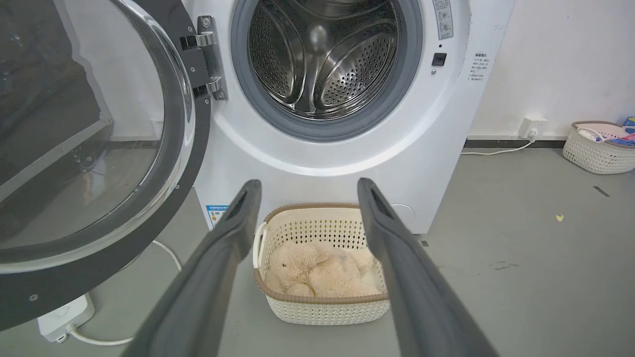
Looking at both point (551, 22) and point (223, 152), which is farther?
point (551, 22)

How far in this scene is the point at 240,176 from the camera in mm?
551

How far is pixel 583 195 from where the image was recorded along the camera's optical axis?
846 millimetres

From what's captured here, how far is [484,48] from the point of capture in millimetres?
405

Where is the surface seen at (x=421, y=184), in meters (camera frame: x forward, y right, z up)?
(0.573, 0.251, -0.030)

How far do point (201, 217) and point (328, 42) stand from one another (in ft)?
2.224

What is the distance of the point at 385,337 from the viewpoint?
0.488 m

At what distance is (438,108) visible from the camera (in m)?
0.473

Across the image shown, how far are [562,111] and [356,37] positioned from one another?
3.414 feet

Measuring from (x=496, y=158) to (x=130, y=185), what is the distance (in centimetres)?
129.2

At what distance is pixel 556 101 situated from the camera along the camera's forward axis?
3.320 ft

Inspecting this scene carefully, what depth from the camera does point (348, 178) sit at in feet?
1.833

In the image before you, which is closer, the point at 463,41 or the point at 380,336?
the point at 463,41

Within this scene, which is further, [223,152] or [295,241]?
[295,241]

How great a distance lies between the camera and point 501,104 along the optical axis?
101.8cm

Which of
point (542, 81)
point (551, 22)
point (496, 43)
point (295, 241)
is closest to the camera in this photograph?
point (496, 43)

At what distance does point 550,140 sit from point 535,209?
56.9cm

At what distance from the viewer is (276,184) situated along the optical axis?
56.6 centimetres

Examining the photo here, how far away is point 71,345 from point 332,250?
0.581 meters

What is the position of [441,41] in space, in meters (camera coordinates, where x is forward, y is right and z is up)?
(0.417, 0.222, 0.229)

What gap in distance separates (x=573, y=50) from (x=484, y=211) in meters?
0.775

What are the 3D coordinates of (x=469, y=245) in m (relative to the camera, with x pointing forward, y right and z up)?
(0.684, 0.442, -0.212)

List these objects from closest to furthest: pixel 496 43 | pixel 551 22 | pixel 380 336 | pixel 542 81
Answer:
1. pixel 496 43
2. pixel 380 336
3. pixel 551 22
4. pixel 542 81
